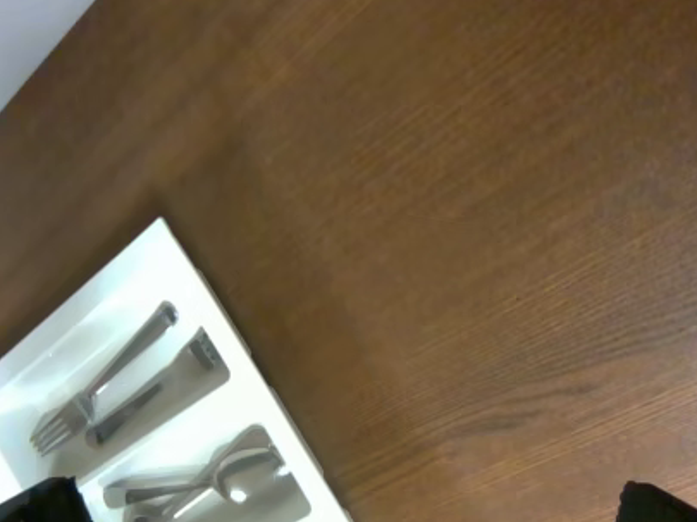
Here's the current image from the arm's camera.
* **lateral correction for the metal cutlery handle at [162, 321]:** Left.
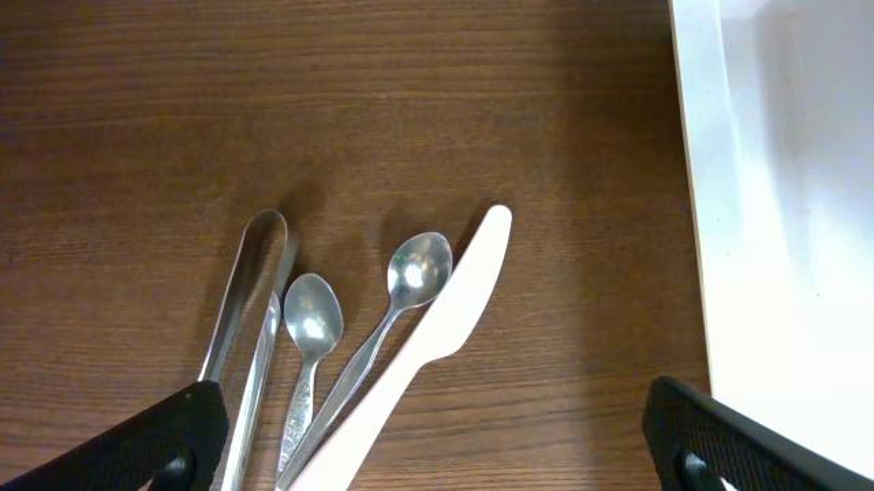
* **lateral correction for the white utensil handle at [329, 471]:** Left.
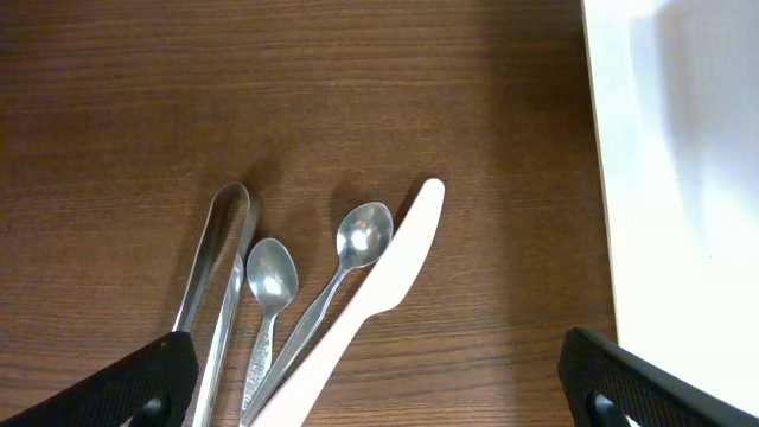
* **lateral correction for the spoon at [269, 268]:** Left.
